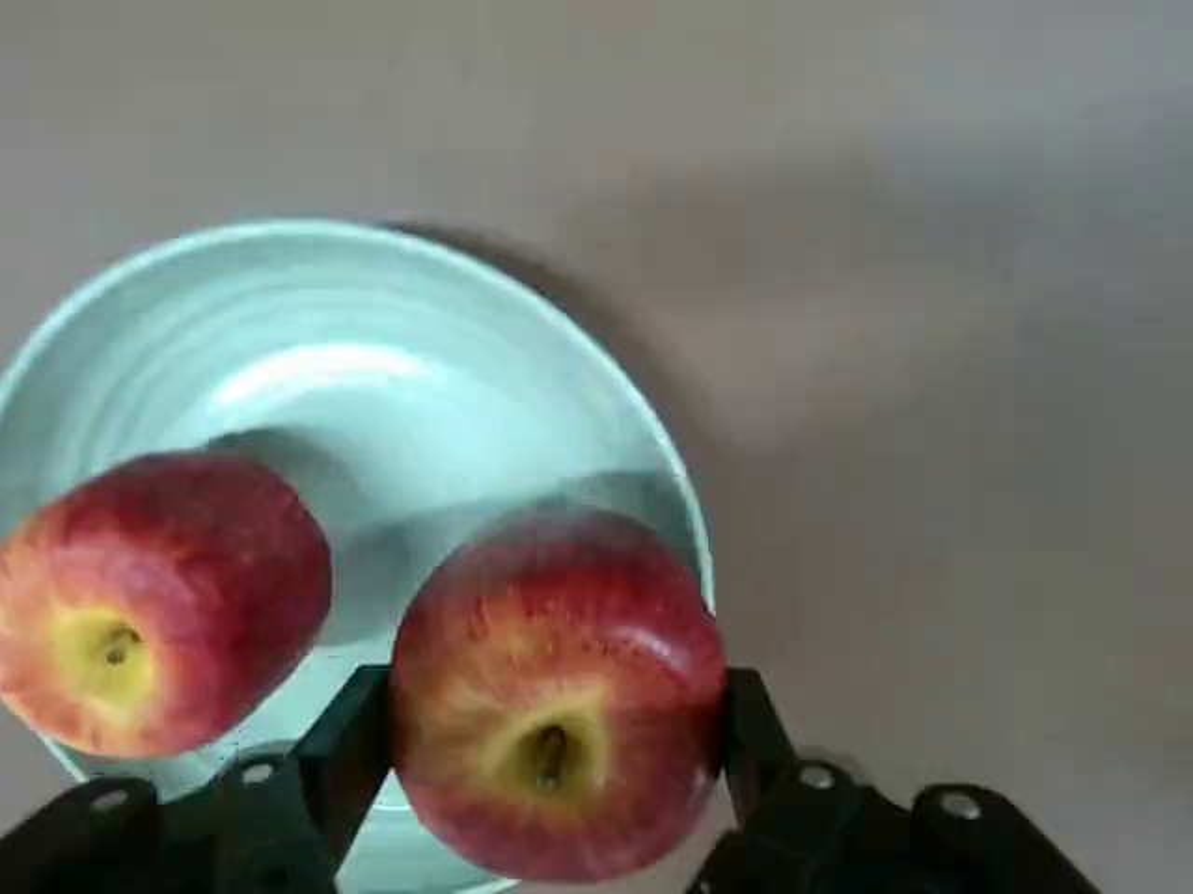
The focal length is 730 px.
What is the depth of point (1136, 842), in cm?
23.1
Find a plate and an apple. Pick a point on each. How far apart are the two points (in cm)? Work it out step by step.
Plate: at (429, 399), depth ≈ 19.3 cm
Apple: at (168, 587), depth ≈ 15.0 cm
Gap in the image plane ≈ 6.2 cm
Depth gap = 19.3 - 15.0 = 4.3 cm
Total distance = √(gap in the image plane² + depth gap²) = √(6.2² + 4.3²) = 7.5 cm
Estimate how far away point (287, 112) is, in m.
0.184
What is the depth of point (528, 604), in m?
0.141
